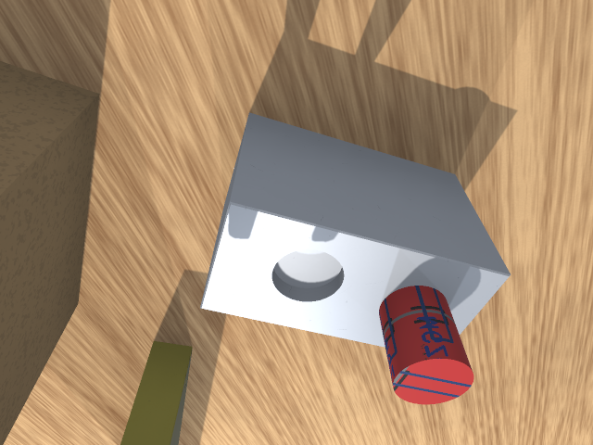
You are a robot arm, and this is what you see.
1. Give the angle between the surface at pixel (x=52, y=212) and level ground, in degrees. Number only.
90
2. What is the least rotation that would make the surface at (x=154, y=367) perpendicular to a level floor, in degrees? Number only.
0
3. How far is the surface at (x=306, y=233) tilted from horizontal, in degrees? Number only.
0
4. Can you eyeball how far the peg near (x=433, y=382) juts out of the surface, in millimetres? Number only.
29
